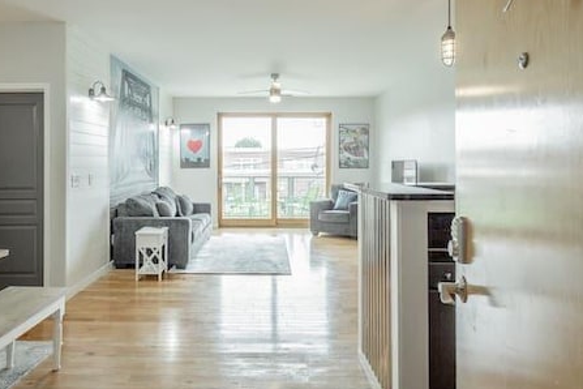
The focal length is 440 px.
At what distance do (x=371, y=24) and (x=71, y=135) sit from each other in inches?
124

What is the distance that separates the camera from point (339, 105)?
30.2 feet

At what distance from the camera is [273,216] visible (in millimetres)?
9295

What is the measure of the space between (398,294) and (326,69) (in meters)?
4.87

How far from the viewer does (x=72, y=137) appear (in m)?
4.19

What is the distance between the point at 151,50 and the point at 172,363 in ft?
12.3

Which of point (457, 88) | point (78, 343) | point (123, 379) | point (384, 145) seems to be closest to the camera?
point (457, 88)

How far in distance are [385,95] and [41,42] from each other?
6.07 meters

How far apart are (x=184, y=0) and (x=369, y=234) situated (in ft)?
8.06

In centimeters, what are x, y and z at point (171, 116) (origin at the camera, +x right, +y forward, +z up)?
(-246, 878, 159)

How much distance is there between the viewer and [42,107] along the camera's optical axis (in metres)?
4.08

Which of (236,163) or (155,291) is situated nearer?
(155,291)

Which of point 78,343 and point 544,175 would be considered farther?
point 78,343

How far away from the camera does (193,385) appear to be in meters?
2.63

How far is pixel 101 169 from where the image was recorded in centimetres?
500

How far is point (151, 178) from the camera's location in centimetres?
719

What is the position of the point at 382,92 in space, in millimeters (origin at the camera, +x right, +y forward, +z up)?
(1715, 8445, 1955)

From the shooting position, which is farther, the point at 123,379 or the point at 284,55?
the point at 284,55

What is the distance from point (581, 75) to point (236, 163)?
28.4ft

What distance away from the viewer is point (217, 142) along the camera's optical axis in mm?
9098

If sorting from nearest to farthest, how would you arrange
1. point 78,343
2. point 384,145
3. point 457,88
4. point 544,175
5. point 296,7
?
point 544,175 → point 457,88 → point 78,343 → point 296,7 → point 384,145

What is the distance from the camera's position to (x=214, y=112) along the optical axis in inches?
355

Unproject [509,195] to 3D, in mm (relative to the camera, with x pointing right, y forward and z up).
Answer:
(452, 968, 1)
